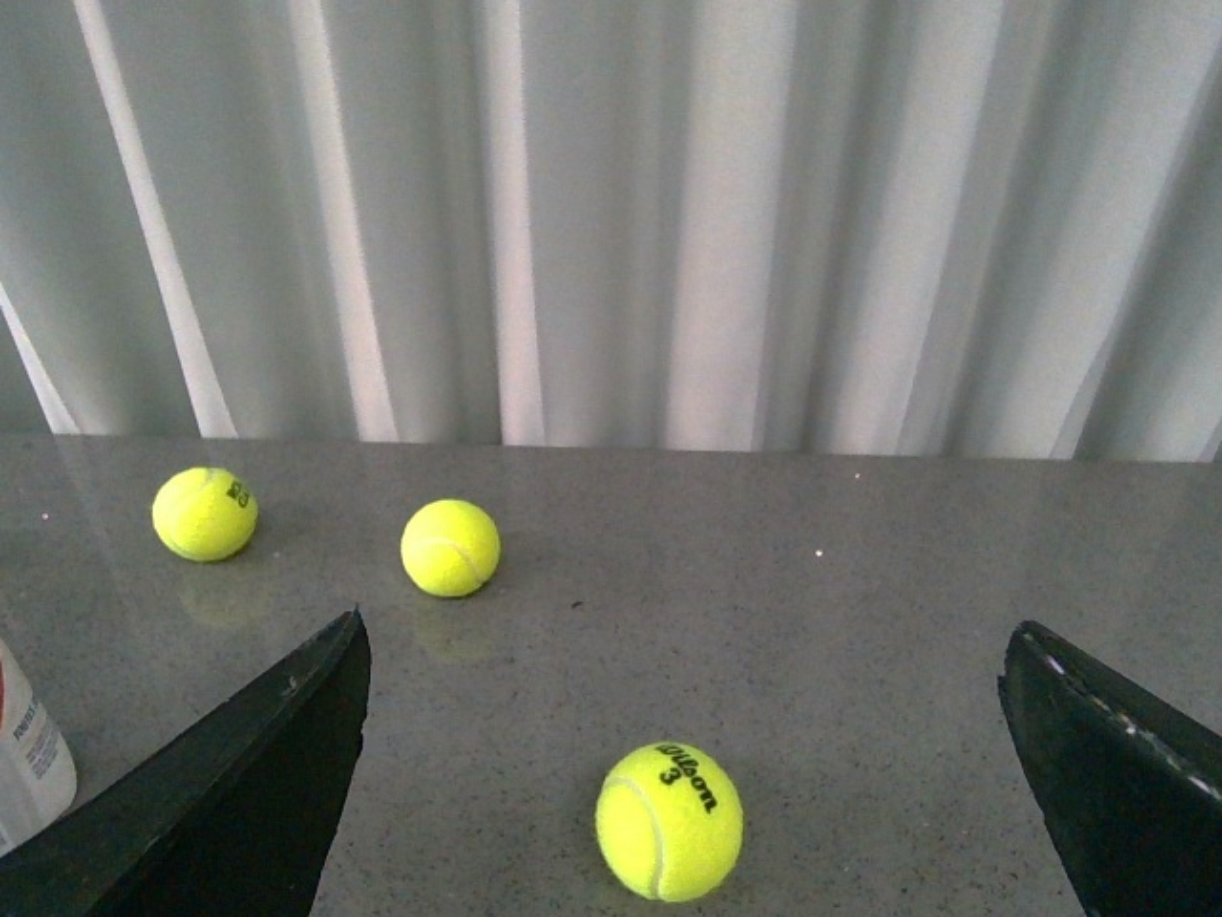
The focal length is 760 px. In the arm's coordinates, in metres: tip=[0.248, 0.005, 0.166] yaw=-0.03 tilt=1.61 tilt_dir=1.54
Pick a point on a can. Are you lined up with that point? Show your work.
Can: pixel (29, 767)
Going straight down, the gripper lands: below the image
Gap right in the image ≈ -0.285 m
Gap up in the image ≈ 0.169 m
Image right, in the arm's axes = (cos(yaw), sin(yaw)) = (cos(-0.03), sin(-0.03)) = (1.000, -0.030)
Image up, in the arm's axes = (-sin(yaw), cos(yaw)) = (0.030, 1.000)
Move = gap right × image right + gap up × image up = -0.285 × (1.000, -0.030) + 0.169 × (0.030, 1.000) = (-0.280, 0.178) m
New position = tip + move = (0.248, 0.005) + (-0.280, 0.178) = (-0.032, 0.183) m
Length of the move = √((-0.280)² + 0.178²) = 0.332 m
Lined up (within 0.02 m)? 0.332 ≥ 0.02, so no
